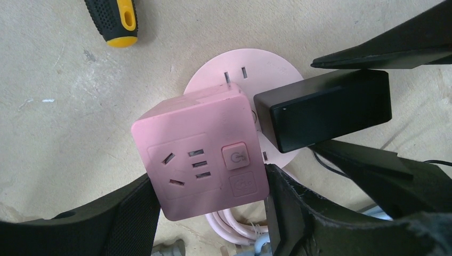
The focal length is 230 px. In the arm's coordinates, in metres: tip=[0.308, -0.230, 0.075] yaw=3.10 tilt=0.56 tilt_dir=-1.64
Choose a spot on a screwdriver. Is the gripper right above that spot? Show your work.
Screwdriver: pixel (112, 13)
Spot straight below the gripper: (217, 167)
Error right in the image ≈ -0.068 m
Error up in the image ≈ 0.095 m
Image right, in the arm's axes = (cos(yaw), sin(yaw)) = (cos(3.10), sin(3.10)) = (-0.999, 0.042)
Image up, in the arm's axes = (-sin(yaw), cos(yaw)) = (-0.042, -0.999)
Move = error right * image right + error up * image up = -0.068 * (-0.999, 0.042) + 0.095 * (-0.042, -0.999) = (0.064, -0.098) m
New position = tip + move = (0.308, -0.230) + (0.064, -0.098) = (0.372, -0.328) m
Distance to move = sqrt(0.064^2 + (-0.098)^2) = 0.117 m
Lined up (within 0.02 m)? 0.117 >= 0.02, so no
